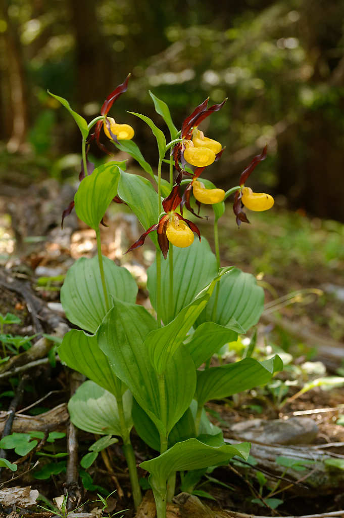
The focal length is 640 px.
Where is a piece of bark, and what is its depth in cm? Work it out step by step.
Location: (277, 430)
Edge pixels: (231, 430), (317, 431)
Size in pixels = √((317 − 231)² + (431 − 430)²) = 86 px
Physical size ≈ 10.6 cm
Depth = focal length × physical size ÷ size in pixels = 640 × 10.6 ÷ 86 = 78.9 cm
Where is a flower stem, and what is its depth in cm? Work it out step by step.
Location: (159, 252)
Edge pixels: (157, 326), (159, 158)
Size in pixels = √((159 − 157)² + (326 − 158)²) = 168 px
Physical size ≈ 16.2 cm
Depth = focal length × physical size ÷ size in pixels = 640 × 16.2 ÷ 168 = 61.7 cm
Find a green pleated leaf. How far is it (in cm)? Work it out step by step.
Location: (139, 364)
Edge pixels: (110, 310), (180, 416)
Size in pixels = √((180 − 110)² + (416 − 310)²) = 127 px
Physical size ≈ 12.2 cm
Depth = focal length × physical size ÷ size in pixels = 640 × 12.2 ÷ 127 = 61.5 cm
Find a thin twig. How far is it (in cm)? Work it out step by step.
Location: (40, 400)
Edge pixels: (15, 414), (61, 390)
Size in pixels = √((61 − 15)² + (414 − 390)²) = 52 px
Physical size ≈ 5.9 cm
Depth = focal length × physical size ÷ size in pixels = 640 × 5.9 ÷ 52 = 72.6 cm
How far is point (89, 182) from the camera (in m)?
0.62
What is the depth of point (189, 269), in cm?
69.8
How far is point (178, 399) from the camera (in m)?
0.63
